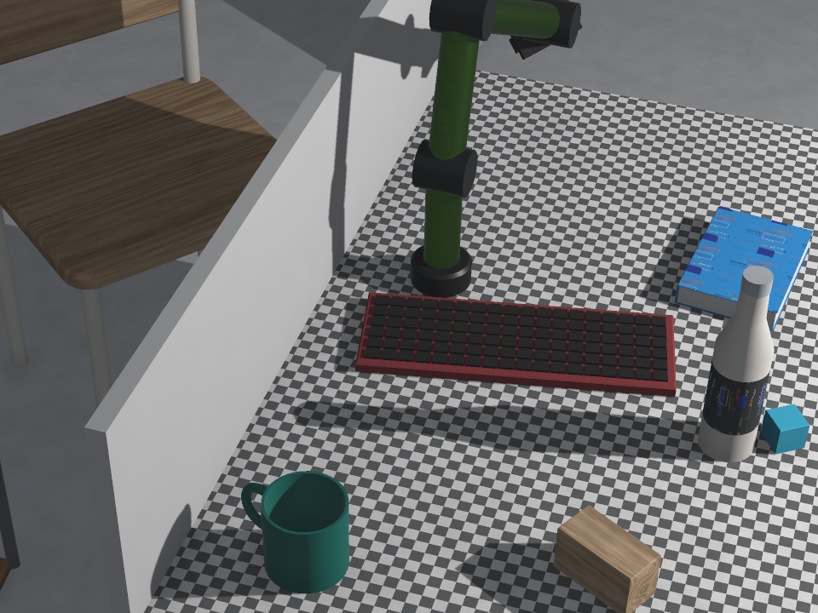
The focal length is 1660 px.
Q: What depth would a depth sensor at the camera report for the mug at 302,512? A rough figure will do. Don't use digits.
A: One hundred sixty-six centimetres
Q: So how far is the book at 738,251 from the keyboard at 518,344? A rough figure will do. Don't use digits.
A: Thirty-two centimetres
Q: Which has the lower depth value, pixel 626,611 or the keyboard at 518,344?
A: Pixel 626,611
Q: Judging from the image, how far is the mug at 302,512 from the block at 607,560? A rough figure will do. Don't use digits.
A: Thirty-one centimetres
